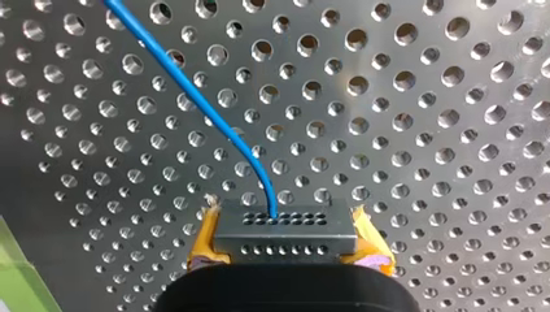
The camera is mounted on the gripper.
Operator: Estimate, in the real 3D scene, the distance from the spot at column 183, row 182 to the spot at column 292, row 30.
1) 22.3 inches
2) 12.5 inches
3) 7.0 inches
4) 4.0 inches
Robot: 4) 4.0 inches
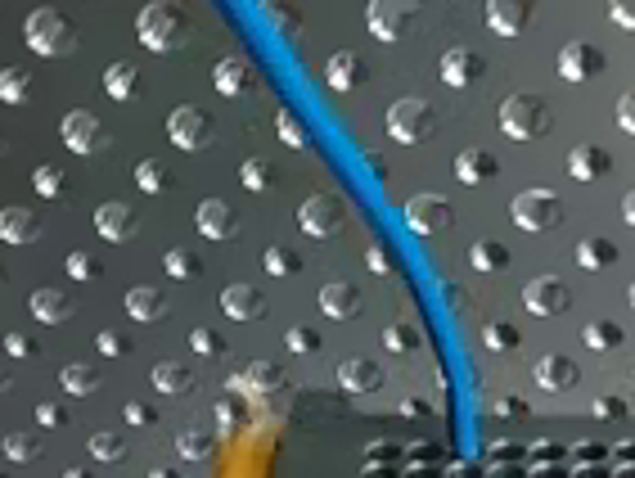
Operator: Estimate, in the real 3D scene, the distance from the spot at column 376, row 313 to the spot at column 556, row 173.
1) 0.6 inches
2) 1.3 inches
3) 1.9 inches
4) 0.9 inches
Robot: 3) 1.9 inches
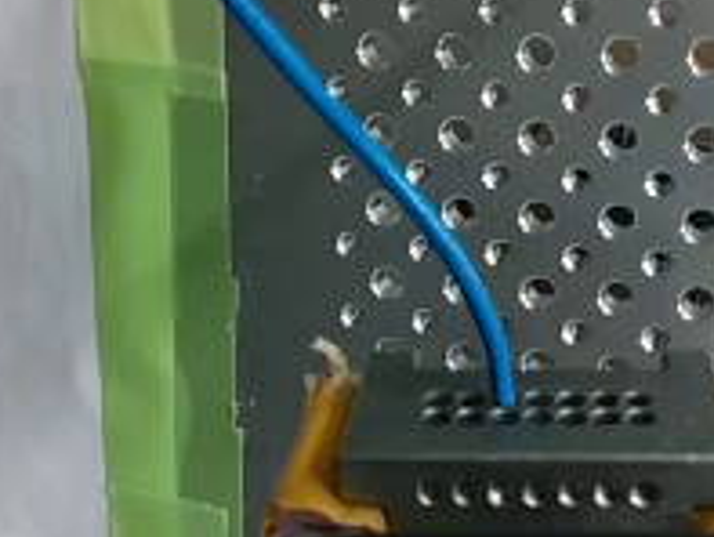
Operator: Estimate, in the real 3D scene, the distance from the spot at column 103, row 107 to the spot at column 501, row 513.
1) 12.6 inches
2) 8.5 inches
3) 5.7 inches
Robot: 2) 8.5 inches
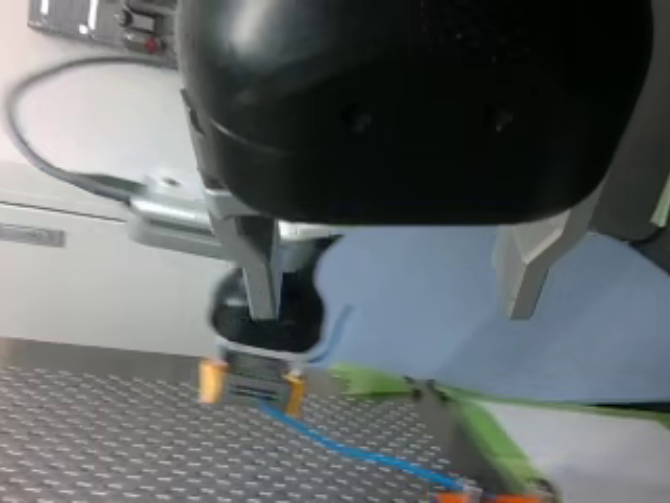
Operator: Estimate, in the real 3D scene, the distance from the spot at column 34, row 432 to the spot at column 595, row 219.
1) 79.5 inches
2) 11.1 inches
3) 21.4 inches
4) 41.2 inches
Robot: 4) 41.2 inches
